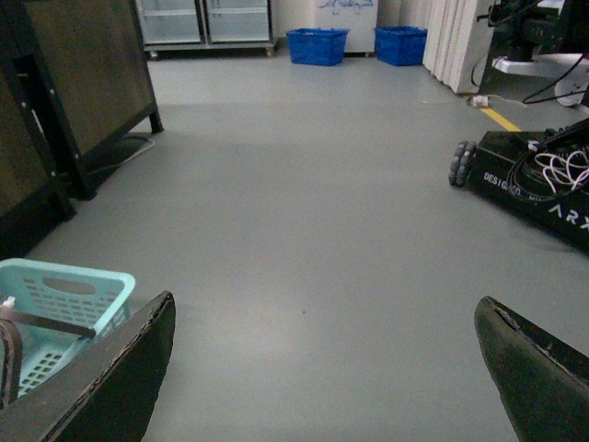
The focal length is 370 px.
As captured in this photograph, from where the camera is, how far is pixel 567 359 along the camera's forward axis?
73 mm

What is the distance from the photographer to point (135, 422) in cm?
8.0

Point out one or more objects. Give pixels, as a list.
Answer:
- brown handle (46, 322)
- pale teal basket (69, 286)
- wood-panelled cabinet (87, 64)

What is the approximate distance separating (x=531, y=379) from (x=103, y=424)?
0.288ft

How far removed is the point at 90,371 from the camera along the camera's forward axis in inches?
2.68

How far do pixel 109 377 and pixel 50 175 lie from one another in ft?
3.953

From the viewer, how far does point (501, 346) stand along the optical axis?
3.44 inches

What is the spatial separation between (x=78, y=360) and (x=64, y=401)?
1.0 cm

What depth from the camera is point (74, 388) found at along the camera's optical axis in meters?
0.064

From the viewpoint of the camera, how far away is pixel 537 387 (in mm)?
77

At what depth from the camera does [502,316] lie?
8.8 cm

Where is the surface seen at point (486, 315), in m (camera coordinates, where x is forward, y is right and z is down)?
(0.094, 0.049, 0.023)

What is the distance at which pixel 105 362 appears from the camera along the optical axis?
70mm

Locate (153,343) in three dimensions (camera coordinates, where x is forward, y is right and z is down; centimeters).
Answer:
(8.3, -3.2, 2.7)
